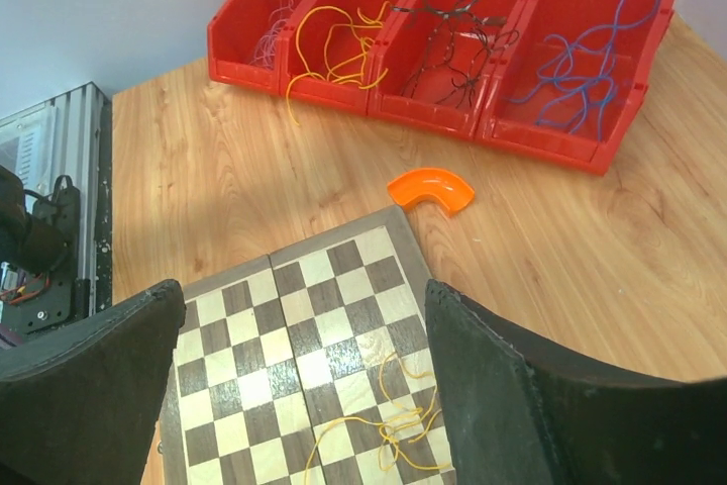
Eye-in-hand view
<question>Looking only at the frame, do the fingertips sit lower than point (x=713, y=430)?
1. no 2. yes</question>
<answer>1.</answer>
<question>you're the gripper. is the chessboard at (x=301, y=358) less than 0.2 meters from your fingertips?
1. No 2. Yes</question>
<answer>1.</answer>
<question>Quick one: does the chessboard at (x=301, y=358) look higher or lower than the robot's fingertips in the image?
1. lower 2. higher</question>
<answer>1.</answer>
